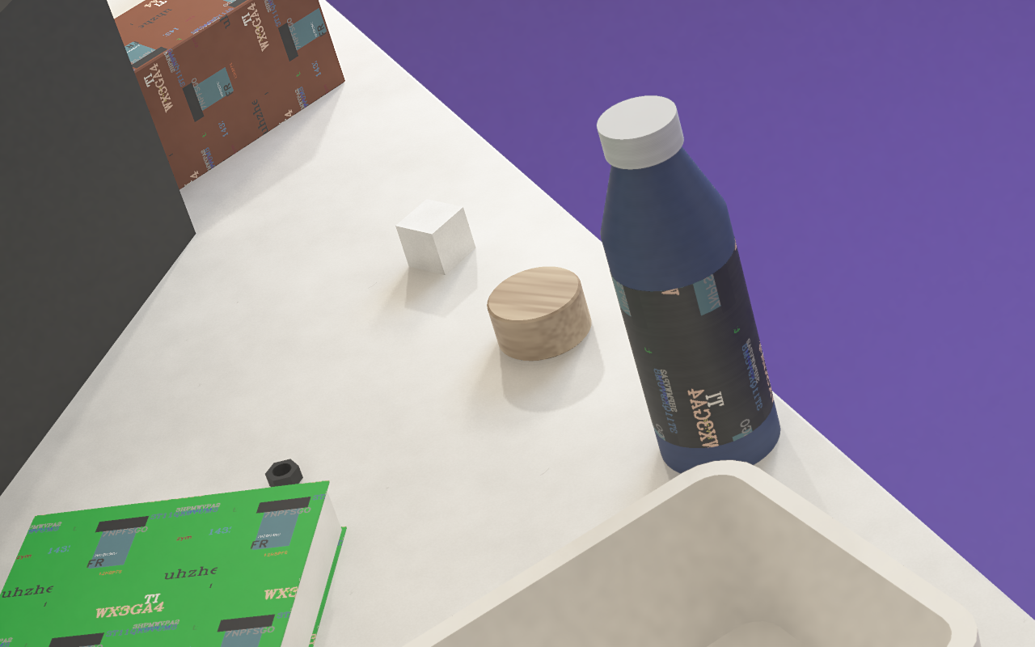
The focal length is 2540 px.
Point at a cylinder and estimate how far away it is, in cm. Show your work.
Pixel: (539, 313)
Edges: (493, 326), (585, 300)
Span in pixels = √((585 − 493)² + (326 − 300)²) = 96 px
True span ≈ 4.1 cm
Depth = focal length × true span ÷ span in pixels = 2540 × 4.1 ÷ 96 = 108.5 cm
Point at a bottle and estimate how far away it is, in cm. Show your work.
Pixel: (682, 293)
Edges: (618, 300), (742, 269)
Span in pixels = √((742 − 618)² + (300 − 269)²) = 128 px
True span ≈ 4.8 cm
Depth = focal length × true span ÷ span in pixels = 2540 × 4.8 ÷ 128 = 95.2 cm
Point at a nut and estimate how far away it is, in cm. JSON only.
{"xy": [284, 473], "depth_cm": 106.7}
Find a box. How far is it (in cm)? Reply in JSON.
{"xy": [226, 72], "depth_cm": 129.9}
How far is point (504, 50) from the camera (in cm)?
272.1
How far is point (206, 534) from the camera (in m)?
1.00
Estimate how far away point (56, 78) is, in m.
1.15
